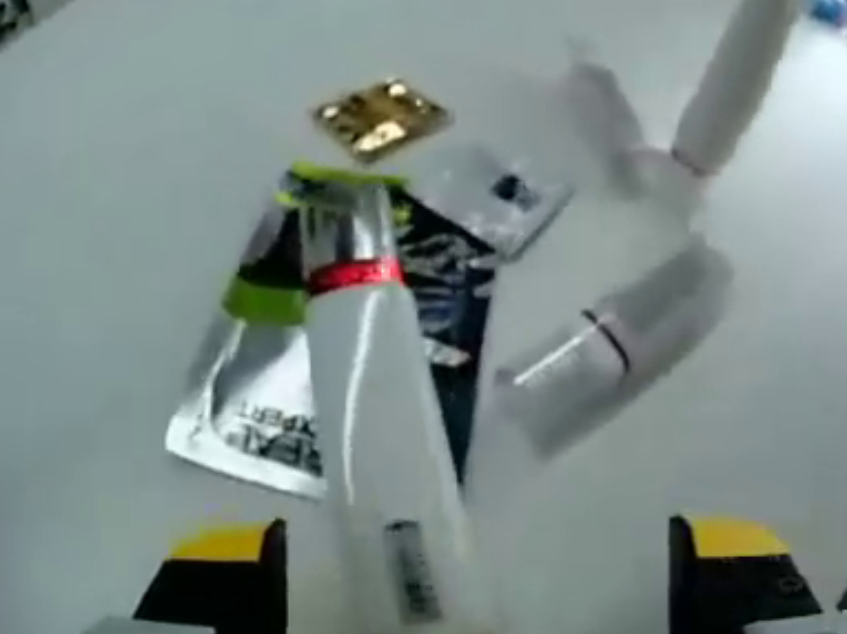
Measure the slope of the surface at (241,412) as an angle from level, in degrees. 2 deg
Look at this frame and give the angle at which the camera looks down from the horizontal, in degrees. 61 deg
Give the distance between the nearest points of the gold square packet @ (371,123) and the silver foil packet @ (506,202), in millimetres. 18 mm
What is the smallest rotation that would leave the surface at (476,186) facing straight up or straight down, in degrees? 2 deg
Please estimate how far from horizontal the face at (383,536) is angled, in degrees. 7 deg
